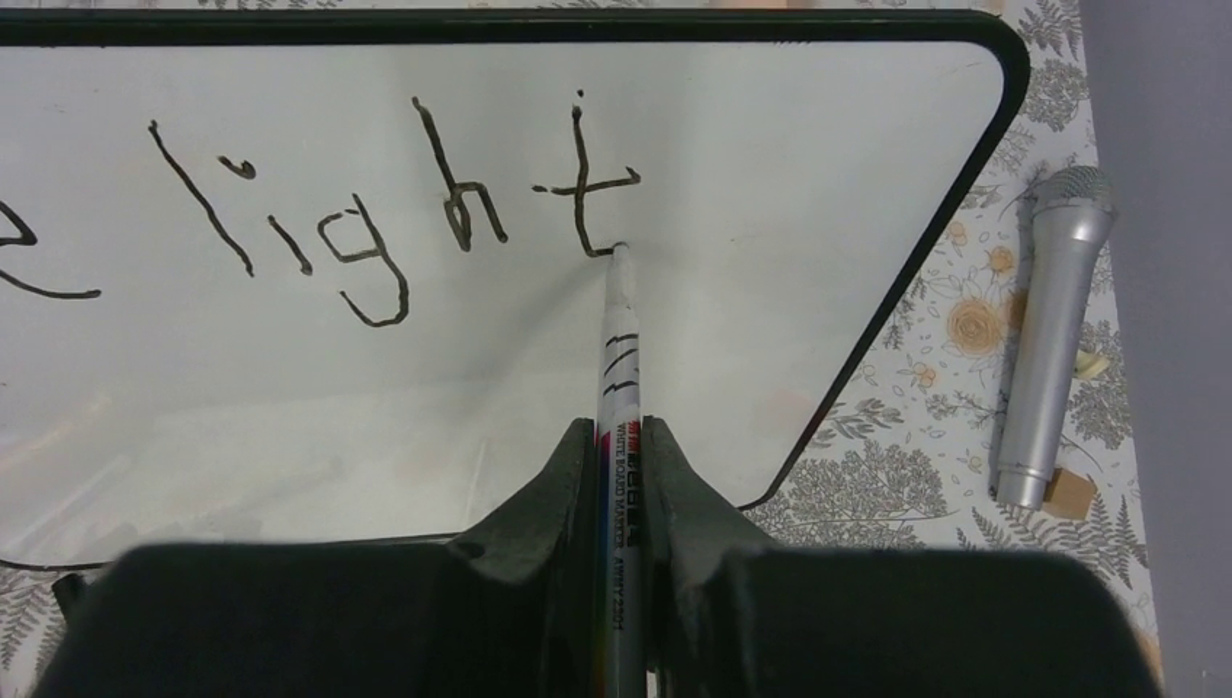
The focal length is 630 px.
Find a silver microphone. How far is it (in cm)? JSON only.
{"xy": [1049, 335], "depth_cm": 41.0}
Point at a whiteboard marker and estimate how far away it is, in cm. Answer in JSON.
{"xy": [618, 313], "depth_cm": 16.1}
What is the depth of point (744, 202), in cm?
17.6
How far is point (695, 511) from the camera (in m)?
0.088
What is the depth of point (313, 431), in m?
0.252
